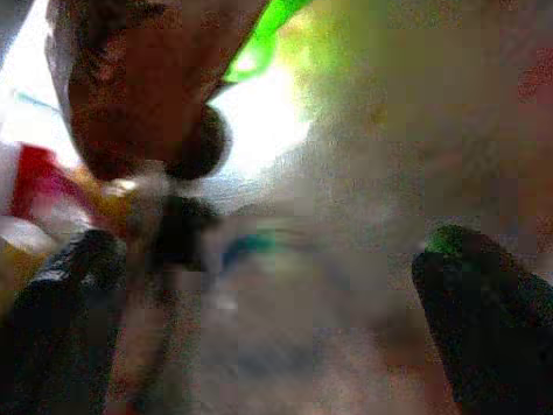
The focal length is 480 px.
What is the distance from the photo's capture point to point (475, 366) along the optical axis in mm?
80

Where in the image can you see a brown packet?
(145,60)

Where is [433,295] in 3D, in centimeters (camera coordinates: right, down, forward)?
(3.1, 1.8, 9.6)

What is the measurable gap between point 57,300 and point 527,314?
68mm

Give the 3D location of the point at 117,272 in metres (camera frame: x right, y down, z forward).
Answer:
(-0.031, 0.013, 0.090)

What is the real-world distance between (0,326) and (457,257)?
0.077 m

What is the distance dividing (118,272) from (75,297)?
1.8 cm

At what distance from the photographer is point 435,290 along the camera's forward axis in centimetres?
9.5

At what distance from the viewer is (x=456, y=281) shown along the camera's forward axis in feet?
0.285

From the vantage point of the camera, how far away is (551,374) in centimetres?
6.5

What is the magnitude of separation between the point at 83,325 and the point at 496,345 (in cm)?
6.4

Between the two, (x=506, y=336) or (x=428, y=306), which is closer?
(x=506, y=336)

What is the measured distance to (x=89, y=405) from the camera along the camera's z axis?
7.1 centimetres

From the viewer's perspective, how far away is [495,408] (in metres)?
0.076

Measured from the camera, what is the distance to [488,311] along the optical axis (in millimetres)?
77

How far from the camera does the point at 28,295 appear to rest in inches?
2.63
